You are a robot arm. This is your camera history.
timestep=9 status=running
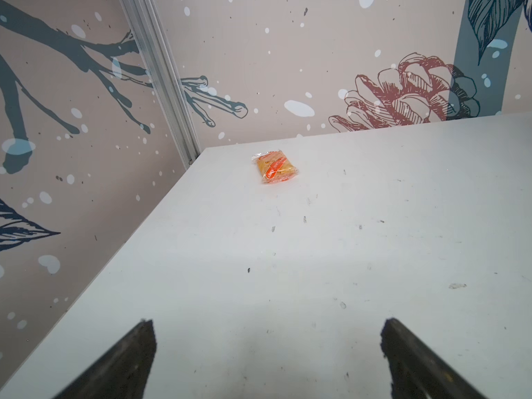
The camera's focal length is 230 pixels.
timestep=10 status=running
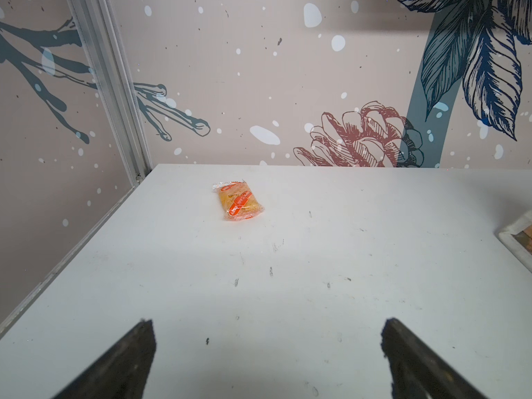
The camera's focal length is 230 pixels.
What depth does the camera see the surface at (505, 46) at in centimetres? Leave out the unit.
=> 40.2
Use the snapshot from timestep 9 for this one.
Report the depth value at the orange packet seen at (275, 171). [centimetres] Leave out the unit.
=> 36.0
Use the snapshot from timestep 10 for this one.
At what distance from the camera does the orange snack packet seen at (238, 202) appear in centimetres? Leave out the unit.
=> 33.6
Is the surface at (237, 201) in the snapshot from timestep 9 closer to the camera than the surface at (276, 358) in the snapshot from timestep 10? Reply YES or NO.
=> NO
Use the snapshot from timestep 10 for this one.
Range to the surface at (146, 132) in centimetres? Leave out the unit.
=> 47.8
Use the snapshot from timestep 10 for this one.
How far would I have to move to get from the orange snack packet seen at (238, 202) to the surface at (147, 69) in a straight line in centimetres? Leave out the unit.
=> 29.8
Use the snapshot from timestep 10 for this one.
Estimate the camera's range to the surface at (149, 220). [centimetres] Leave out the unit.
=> 33.5
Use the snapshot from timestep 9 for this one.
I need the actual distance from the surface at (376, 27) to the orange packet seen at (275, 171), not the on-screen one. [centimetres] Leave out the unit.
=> 30.7
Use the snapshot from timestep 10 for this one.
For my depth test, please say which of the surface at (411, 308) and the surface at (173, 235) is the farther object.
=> surface at (173, 235)
